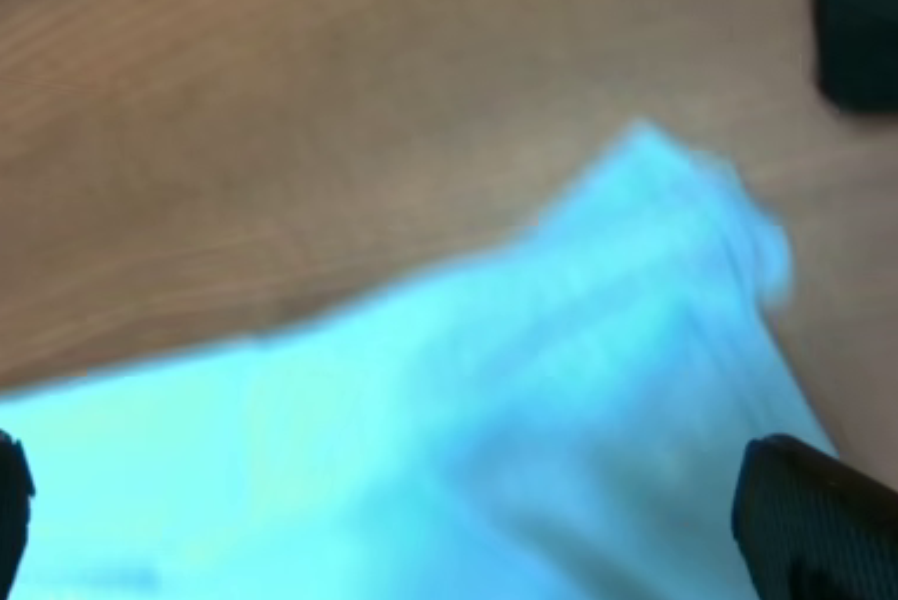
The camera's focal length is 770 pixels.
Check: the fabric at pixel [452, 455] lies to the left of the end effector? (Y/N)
N.
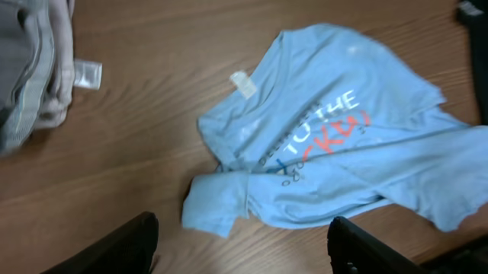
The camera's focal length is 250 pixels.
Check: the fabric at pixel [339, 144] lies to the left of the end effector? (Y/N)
N.
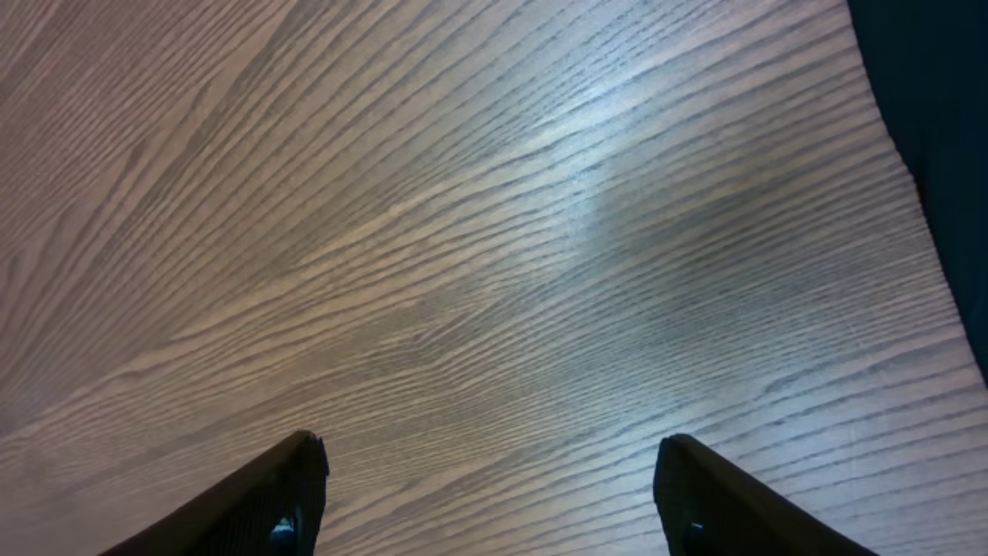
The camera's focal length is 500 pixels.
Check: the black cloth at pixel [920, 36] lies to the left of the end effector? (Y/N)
N.
